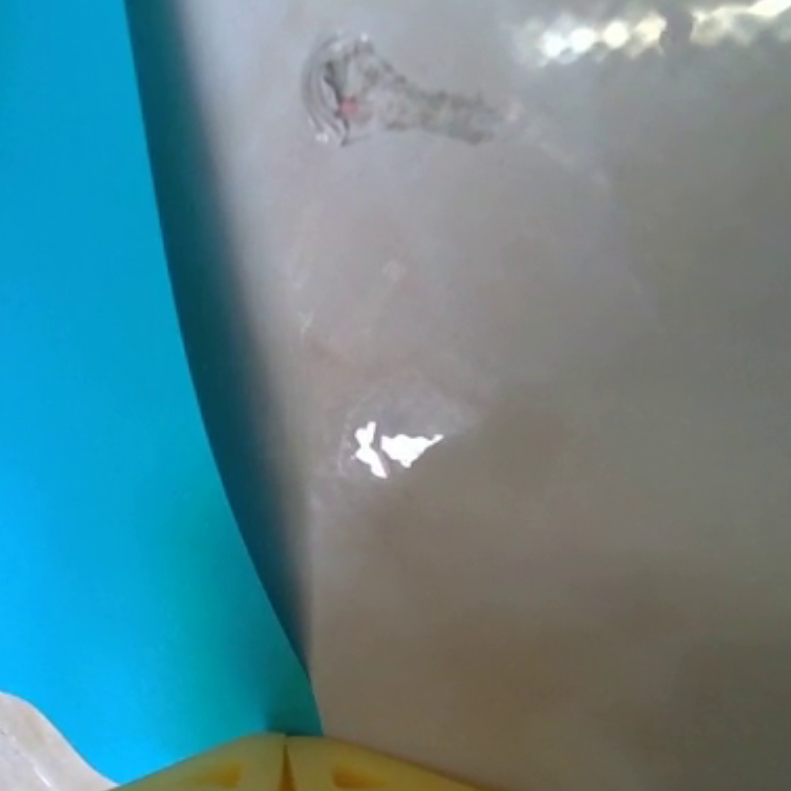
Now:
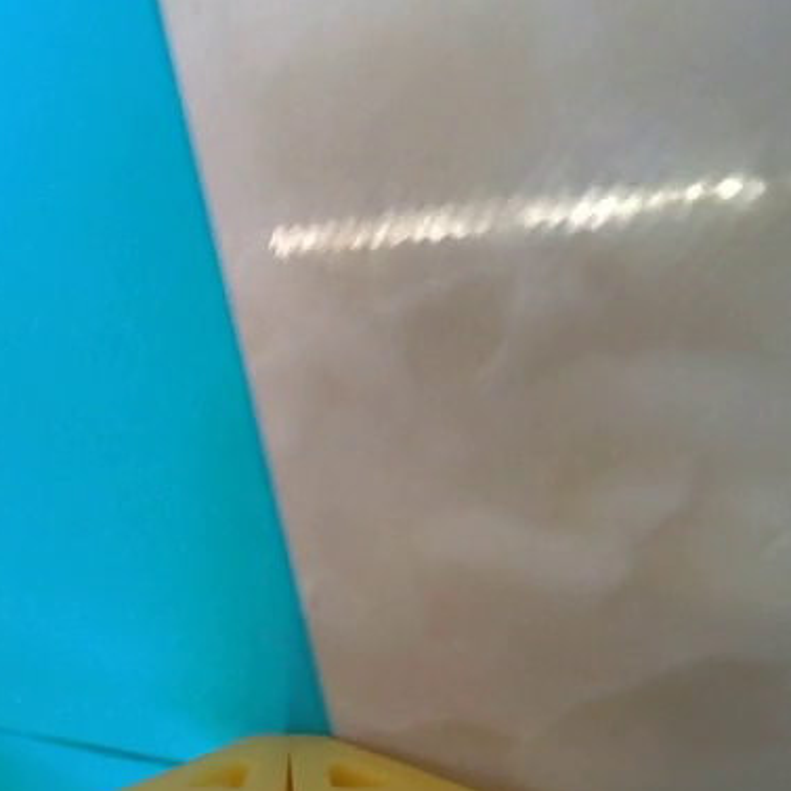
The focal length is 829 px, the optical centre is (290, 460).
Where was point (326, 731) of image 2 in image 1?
moved
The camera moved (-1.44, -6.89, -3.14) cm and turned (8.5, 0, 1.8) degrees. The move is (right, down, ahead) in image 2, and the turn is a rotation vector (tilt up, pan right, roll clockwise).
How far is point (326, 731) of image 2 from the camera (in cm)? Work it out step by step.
Same point in image 1: it moved, so can't triangulate
Depth ~ 8.9 cm
